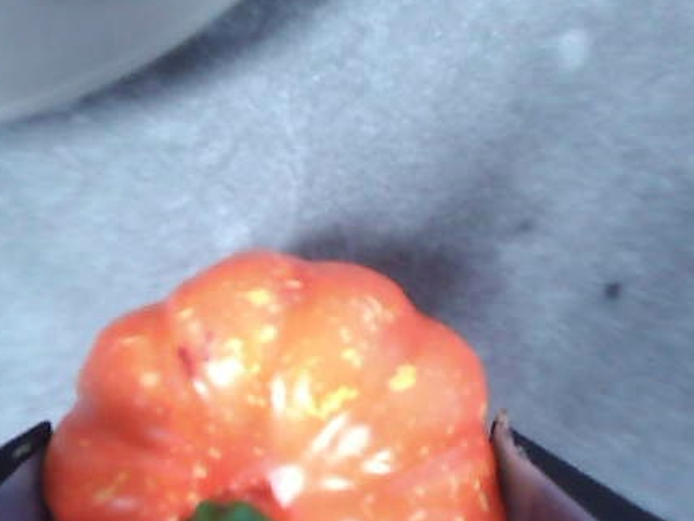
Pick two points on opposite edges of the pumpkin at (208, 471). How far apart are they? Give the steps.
True size ≈ 6.9 cm
Edge pixels: (46, 471), (494, 471)
Size in pixels = 494 − 46 = 448 px
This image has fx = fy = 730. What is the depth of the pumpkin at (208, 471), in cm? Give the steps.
Distance = focal length × true size ÷ size in pixels = 730 × 6.9 ÷ 448 = 11.2 cm
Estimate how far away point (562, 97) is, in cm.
16.8
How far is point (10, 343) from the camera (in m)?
0.175
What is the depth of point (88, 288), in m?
0.174
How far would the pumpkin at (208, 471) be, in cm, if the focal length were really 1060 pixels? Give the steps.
Distance = focal length × true size ÷ size in pixels = 1060 × 6.9 ÷ 448 = 16.3 cm
